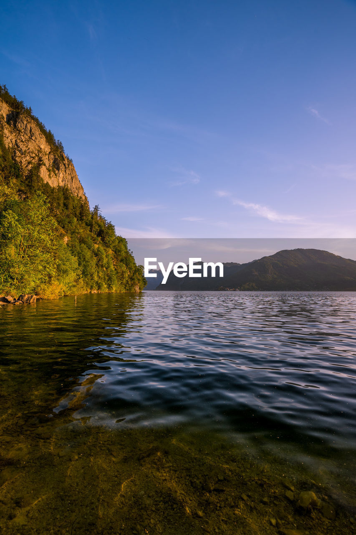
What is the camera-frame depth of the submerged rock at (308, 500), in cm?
349.6
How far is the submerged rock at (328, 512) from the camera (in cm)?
332.4
